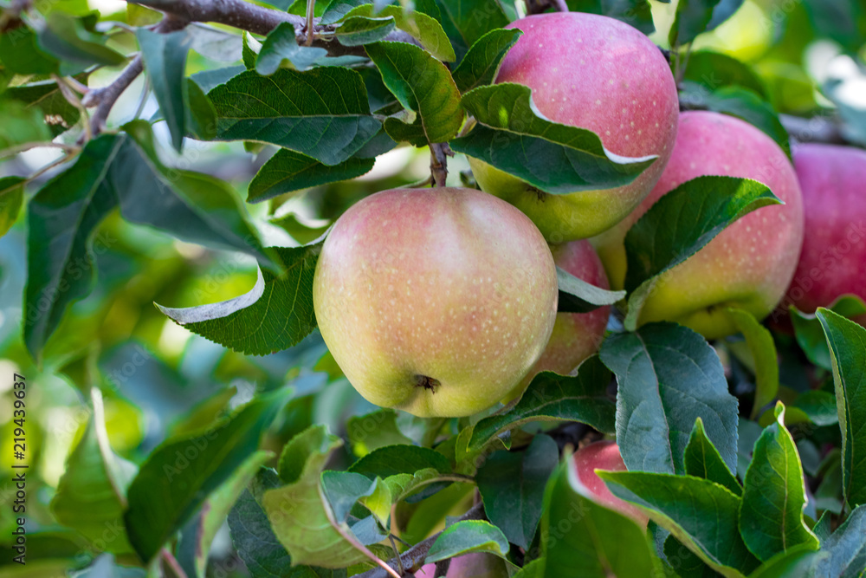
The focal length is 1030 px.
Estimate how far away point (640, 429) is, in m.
0.358
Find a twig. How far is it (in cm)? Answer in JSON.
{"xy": [122, 81], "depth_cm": 34.1}
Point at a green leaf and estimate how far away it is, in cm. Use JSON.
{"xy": [67, 237], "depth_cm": 30.1}
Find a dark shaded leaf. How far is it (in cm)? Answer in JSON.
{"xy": [539, 145], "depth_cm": 34.1}
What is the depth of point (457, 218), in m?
0.341
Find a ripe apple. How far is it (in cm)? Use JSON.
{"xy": [436, 299], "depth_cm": 33.2}
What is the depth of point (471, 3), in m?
0.411
